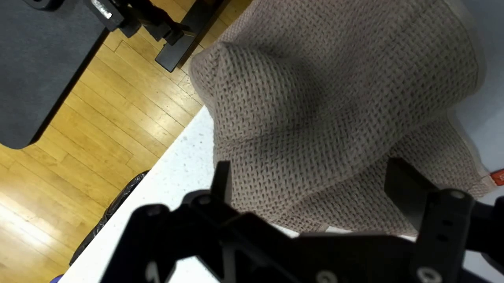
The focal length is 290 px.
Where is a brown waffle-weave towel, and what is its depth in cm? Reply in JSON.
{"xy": [283, 101], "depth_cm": 19.9}
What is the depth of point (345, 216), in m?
0.229
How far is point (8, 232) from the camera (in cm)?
130.1
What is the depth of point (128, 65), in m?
1.070
